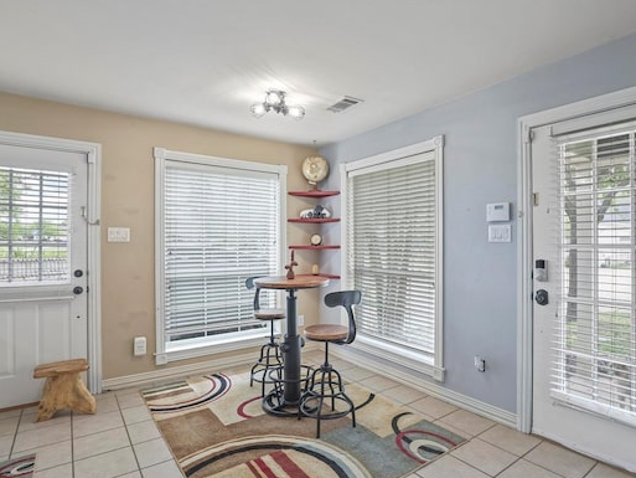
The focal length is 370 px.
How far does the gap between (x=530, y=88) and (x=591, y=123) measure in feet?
1.70

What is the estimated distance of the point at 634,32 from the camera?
2051 mm

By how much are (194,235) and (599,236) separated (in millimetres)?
3543

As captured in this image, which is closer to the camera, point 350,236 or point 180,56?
point 180,56

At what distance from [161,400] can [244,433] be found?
1.02m

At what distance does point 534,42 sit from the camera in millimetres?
2198

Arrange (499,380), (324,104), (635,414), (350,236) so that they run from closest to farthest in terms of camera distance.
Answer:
(635,414) → (499,380) → (324,104) → (350,236)

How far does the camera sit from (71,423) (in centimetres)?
286

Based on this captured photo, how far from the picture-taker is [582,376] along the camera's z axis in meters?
2.28

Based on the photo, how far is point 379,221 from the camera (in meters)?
3.95

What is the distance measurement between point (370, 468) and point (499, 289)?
155 centimetres

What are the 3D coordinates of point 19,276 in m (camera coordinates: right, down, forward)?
(-2.43, 0.30, 3.15)

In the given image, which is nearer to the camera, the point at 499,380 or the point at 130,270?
the point at 499,380

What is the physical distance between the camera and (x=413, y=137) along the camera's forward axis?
348cm

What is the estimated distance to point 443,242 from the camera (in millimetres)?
3190

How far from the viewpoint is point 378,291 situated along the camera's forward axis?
3.98 metres

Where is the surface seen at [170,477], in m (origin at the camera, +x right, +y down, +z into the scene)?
(-0.84, 1.37, 2.17)

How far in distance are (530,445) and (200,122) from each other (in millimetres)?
3891

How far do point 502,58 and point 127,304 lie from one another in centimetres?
372

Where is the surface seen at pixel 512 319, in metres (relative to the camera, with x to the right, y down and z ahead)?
(1.43, 0.59, 2.64)

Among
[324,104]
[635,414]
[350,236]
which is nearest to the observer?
[635,414]

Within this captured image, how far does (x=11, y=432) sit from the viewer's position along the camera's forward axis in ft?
9.04

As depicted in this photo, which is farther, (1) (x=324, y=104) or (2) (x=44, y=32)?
(1) (x=324, y=104)
